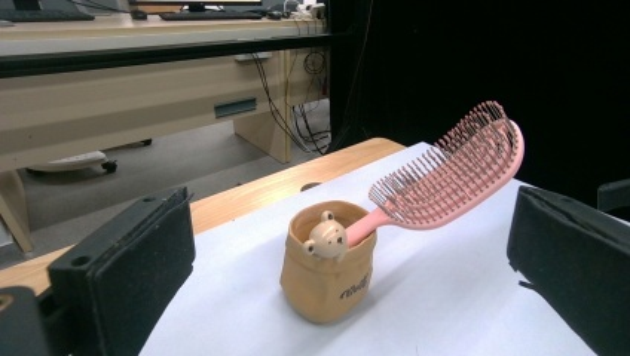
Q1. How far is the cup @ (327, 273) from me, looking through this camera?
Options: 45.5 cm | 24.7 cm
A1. 24.7 cm

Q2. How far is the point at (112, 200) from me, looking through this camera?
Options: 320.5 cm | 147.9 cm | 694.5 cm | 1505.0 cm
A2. 147.9 cm

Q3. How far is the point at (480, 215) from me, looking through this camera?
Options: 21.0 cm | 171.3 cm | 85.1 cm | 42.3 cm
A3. 42.3 cm

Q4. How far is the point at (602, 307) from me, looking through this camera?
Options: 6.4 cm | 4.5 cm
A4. 6.4 cm

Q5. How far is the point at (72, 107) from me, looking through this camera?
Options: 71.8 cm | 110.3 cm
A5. 110.3 cm

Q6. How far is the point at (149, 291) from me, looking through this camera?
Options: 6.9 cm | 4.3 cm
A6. 6.9 cm

